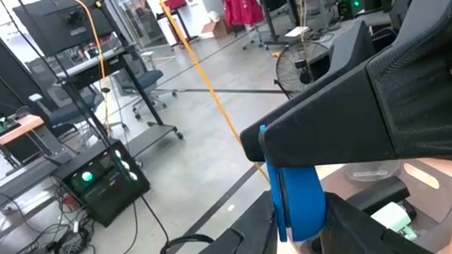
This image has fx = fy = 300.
- the stapler seen at [293, 201] broader than 3.7 centimetres
= no
